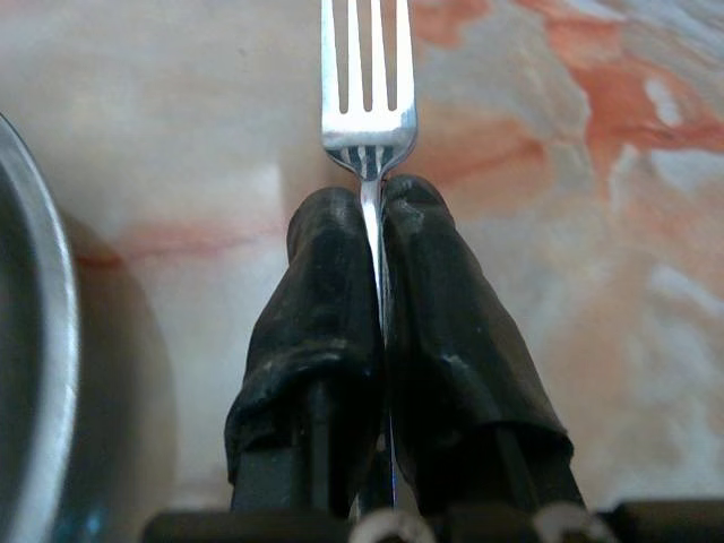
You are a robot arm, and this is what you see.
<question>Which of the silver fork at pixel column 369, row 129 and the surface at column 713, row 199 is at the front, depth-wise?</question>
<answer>The silver fork at pixel column 369, row 129</answer>
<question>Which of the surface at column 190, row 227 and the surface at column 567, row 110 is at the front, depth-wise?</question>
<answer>The surface at column 190, row 227</answer>
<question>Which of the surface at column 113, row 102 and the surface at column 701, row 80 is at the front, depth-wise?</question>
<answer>The surface at column 113, row 102</answer>
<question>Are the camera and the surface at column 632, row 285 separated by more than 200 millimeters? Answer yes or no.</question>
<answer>No</answer>
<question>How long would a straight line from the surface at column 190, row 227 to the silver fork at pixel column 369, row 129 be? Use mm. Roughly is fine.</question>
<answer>53 millimeters</answer>
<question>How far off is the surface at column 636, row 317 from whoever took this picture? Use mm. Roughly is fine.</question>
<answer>121 millimeters</answer>
